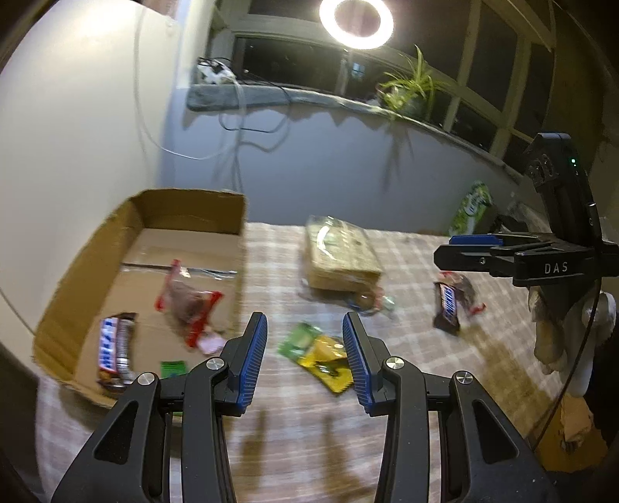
For my depth test, please say which of the spot at pixel <421, 117> and the spot at pixel <157, 178> is the farther object.
It would be the spot at pixel <421, 117>.

Guess how far the spot at pixel <127, 178> is from the lens.
Roughly 0.350 m from the viewpoint.

Compute the depth of the spot at pixel <491, 128> in camera coordinates.
The camera is 1.371 m from the spot at pixel <491, 128>.

Going by depth from the camera, is the spot at pixel <261, 288> the nearer one relative to the spot at pixel <354, 344>?
no

